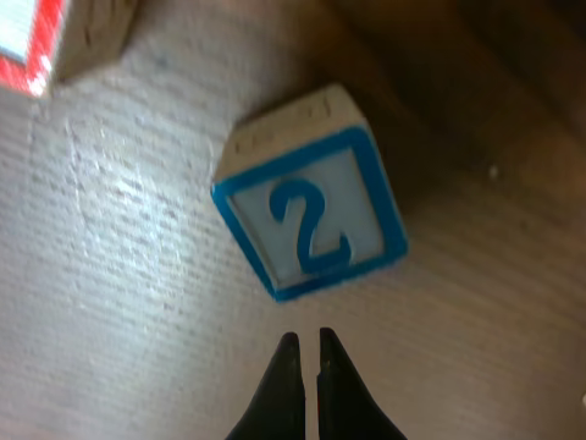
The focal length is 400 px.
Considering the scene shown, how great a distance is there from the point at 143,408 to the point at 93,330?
0.040 meters

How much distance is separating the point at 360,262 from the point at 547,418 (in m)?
0.136

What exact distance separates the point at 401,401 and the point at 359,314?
48mm

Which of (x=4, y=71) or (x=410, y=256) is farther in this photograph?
(x=410, y=256)

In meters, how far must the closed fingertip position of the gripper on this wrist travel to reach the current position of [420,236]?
0.048

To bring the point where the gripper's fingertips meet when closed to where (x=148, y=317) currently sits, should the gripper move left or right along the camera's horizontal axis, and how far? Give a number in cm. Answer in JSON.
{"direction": "left", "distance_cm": 4.5}

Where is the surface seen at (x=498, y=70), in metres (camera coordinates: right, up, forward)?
(0.047, 0.034, 0.089)

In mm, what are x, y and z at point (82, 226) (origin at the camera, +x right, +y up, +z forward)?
(-56, -2, 106)

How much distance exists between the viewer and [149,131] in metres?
0.093

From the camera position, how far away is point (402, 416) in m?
0.150

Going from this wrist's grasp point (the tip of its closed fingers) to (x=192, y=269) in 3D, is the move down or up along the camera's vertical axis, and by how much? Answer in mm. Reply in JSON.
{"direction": "up", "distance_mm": 20}

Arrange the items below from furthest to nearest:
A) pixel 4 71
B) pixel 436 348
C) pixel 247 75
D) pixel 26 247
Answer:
pixel 436 348, pixel 26 247, pixel 247 75, pixel 4 71

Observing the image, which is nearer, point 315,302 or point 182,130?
point 182,130

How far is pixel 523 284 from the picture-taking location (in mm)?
120

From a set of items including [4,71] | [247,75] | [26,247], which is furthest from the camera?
[26,247]

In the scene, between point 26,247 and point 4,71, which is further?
point 26,247

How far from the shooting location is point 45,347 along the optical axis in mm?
127

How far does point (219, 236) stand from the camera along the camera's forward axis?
10.8cm

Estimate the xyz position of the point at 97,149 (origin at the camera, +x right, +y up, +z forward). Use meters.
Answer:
(-0.047, 0.017, 0.095)

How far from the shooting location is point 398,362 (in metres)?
0.136

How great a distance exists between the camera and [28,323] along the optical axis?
12.2cm

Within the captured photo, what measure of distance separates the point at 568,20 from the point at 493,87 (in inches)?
0.75

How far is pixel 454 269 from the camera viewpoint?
0.381 feet

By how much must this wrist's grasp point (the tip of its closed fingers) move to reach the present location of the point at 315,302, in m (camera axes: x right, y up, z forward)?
(0.006, 0.009, 0.026)

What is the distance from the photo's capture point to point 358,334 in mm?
128

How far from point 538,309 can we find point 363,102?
3.56 inches

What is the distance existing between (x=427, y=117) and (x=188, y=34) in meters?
0.057
